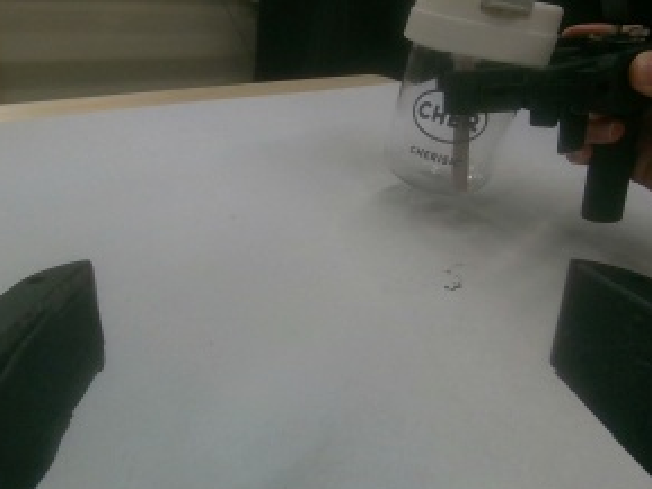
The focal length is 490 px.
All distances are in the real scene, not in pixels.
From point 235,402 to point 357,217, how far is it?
167 millimetres

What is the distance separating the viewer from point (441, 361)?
22.1 cm

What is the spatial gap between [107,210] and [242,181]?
0.095m

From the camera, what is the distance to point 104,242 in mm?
247

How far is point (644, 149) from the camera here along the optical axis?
31.6 centimetres

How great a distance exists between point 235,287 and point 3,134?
229mm

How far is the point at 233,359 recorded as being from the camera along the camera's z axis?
0.198 meters

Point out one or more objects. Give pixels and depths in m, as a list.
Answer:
- white lid (481, 21): 0.265 m
- jar (454, 136): 0.304 m

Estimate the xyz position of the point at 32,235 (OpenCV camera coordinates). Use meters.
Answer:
(-0.152, -0.005, 0.240)

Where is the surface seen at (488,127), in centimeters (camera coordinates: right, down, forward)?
(9.6, -7.0, 30.4)

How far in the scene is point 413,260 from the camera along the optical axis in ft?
0.950

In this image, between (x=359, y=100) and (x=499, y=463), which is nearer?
(x=499, y=463)

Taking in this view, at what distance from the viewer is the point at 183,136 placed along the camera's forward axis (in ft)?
1.249

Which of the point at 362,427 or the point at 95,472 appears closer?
the point at 95,472

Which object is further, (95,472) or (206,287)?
(206,287)

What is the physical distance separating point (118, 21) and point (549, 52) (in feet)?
5.029

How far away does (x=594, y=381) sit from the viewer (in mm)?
86

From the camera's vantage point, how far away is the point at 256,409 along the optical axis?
180mm
